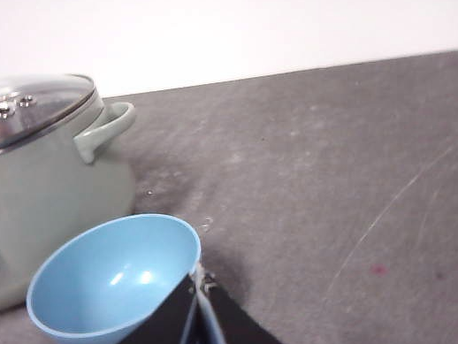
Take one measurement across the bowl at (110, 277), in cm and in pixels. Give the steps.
Actual span ~ 11.9 cm
Opposite edges: (47, 334), (174, 217)
Span in pixels = sqrt((174 - 47)**2 + (334 - 217)**2) = 173 px
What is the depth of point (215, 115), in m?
0.633
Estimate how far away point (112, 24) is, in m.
0.793
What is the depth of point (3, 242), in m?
0.293
